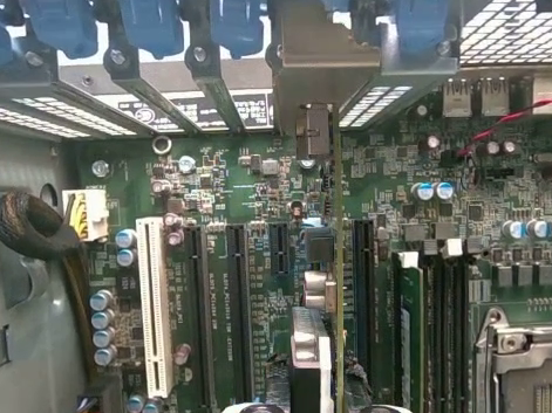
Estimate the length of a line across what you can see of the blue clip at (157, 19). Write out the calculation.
Real size ≈ 1.2 cm
Opposite edges: (124, 27), (179, 15)
Size in the image = √((179 − 124)² + (27 − 15)²) = 56 px
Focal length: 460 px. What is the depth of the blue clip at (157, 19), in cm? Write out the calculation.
Distance = focal length × real size / size in the image = 460 × 1.2 / 56 = 9.9 cm
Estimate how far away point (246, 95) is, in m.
0.22
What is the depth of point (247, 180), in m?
0.23
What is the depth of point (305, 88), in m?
0.13
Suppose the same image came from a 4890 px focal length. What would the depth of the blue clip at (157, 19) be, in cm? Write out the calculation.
Distance = focal length × real size / size in the image = 4890 × 1.2 / 56 = 104.8 cm
